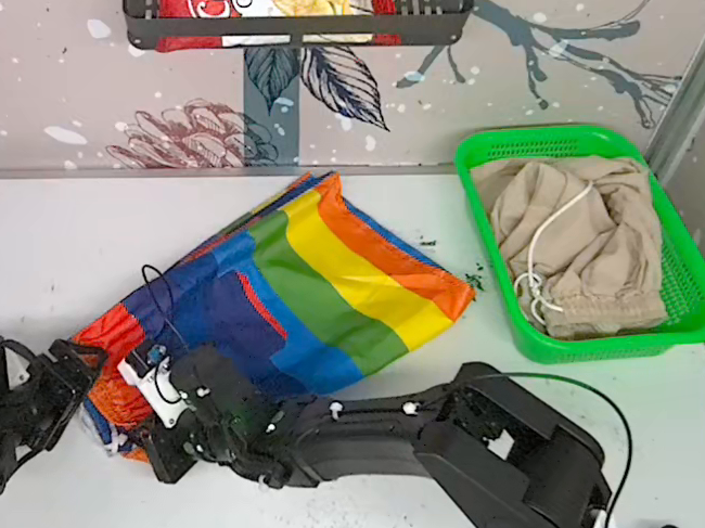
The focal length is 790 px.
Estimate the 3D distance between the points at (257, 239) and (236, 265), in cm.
4.7
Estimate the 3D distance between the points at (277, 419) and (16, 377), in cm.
30.8
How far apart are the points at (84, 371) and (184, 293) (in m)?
0.18
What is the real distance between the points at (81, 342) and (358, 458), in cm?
42.0
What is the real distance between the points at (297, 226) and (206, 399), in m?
0.42
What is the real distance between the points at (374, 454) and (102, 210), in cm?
68.3
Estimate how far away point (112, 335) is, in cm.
96.2
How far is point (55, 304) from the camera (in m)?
1.09
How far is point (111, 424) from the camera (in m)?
0.94
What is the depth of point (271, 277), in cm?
108.6
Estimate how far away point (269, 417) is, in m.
0.77
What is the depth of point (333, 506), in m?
0.90
